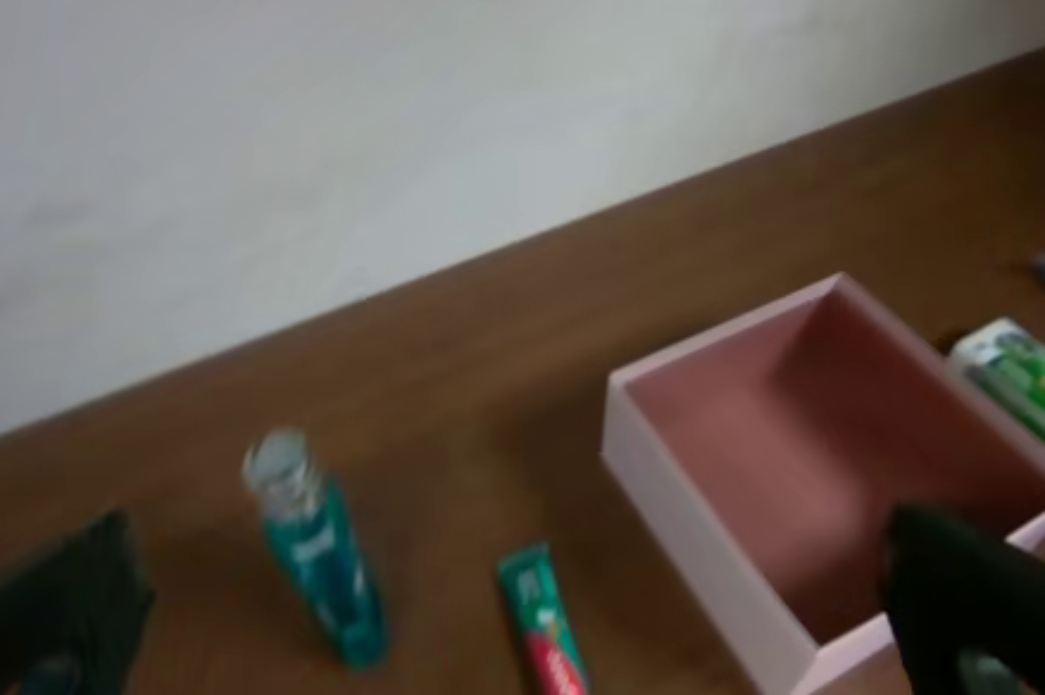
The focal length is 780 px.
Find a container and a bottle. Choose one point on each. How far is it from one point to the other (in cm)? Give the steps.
Container: at (791, 422), depth ≈ 57.2 cm
Bottle: at (310, 534), depth ≈ 36.3 cm
Difference in the image plane ≈ 29.9 cm
Depth difference = 57.2 - 36.3 = 20.9 cm
Distance = √(difference in the image plane² + depth difference²) = √(29.9² + 20.9²) = 36.5 cm
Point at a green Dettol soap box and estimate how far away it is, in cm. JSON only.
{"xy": [1039, 389], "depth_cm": 55.1}
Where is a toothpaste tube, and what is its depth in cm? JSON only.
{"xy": [527, 577], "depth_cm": 47.9}
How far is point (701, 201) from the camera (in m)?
0.762
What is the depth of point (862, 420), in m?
0.556
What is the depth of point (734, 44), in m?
0.696
